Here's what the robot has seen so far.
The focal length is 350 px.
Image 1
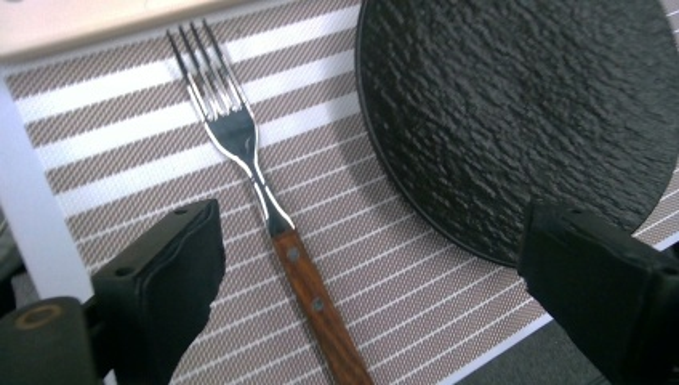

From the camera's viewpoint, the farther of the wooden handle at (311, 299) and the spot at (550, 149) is the spot at (550, 149).
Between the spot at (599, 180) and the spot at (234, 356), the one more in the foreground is the spot at (234, 356).
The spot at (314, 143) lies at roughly 18 cm from the camera.
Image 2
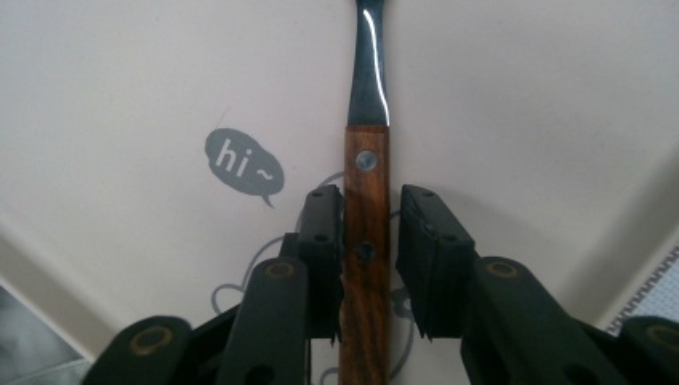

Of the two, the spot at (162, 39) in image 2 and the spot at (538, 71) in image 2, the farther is the spot at (162, 39) in image 2.
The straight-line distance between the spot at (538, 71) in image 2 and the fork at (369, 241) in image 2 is 7 cm.
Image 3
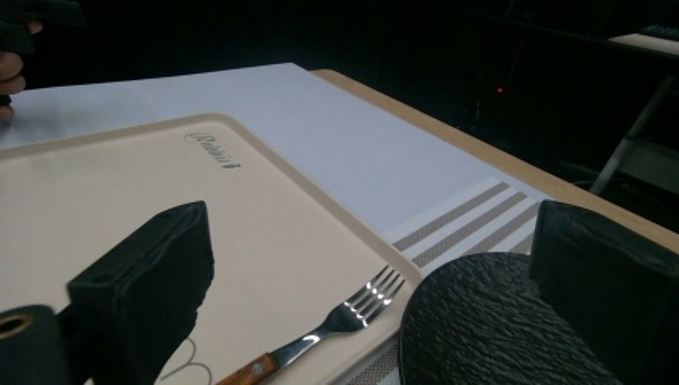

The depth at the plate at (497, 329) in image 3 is 24 cm.
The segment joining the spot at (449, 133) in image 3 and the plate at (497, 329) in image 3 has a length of 37 cm.
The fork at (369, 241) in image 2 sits 9 cm from the camera.
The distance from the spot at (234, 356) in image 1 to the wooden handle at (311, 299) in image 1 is 5 cm.
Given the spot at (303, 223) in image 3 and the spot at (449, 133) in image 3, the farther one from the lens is the spot at (449, 133) in image 3.
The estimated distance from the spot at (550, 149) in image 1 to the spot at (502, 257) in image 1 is 7 cm.
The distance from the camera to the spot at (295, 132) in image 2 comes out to 12 cm.
